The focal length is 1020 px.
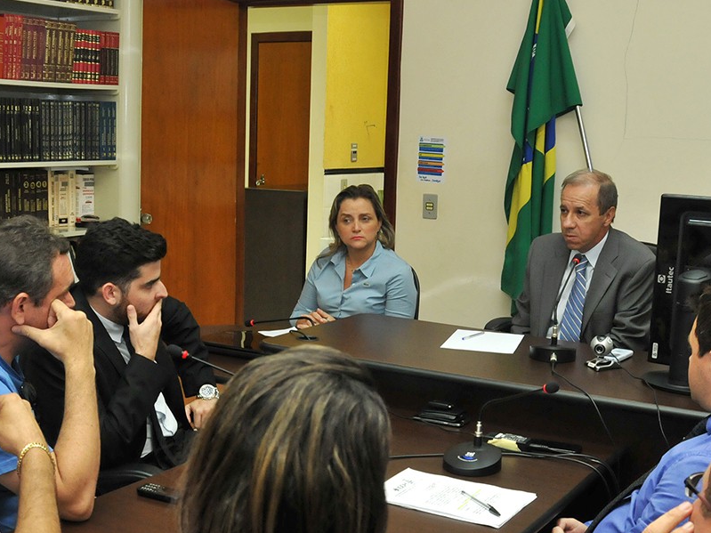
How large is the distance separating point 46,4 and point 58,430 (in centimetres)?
239

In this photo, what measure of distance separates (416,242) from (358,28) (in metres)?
2.59

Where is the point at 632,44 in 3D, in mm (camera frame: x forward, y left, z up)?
(4528, -1215, 971)

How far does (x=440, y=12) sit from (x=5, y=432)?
3710mm

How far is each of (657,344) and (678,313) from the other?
200mm

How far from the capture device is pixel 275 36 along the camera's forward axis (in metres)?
7.80

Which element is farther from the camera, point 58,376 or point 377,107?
point 377,107

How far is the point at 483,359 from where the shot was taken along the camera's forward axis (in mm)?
2896

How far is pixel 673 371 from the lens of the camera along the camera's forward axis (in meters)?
2.66

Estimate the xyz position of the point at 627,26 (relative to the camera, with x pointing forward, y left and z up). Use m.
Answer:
(4.53, -1.20, 1.05)

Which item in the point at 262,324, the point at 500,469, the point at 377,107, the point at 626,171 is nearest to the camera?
the point at 500,469

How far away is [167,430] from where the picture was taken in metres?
2.69

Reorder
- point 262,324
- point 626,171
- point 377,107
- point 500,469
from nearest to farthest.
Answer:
point 500,469
point 262,324
point 626,171
point 377,107

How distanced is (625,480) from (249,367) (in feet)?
6.00

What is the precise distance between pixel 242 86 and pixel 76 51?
130 centimetres

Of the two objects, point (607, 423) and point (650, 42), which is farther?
point (650, 42)

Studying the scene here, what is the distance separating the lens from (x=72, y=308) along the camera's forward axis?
7.52 ft

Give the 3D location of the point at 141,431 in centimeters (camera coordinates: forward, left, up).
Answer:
(255, 54, -42)

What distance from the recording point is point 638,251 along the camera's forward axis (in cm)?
372

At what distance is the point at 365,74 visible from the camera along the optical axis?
24.1 ft

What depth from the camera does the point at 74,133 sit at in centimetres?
445

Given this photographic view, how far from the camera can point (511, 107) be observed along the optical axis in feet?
15.9
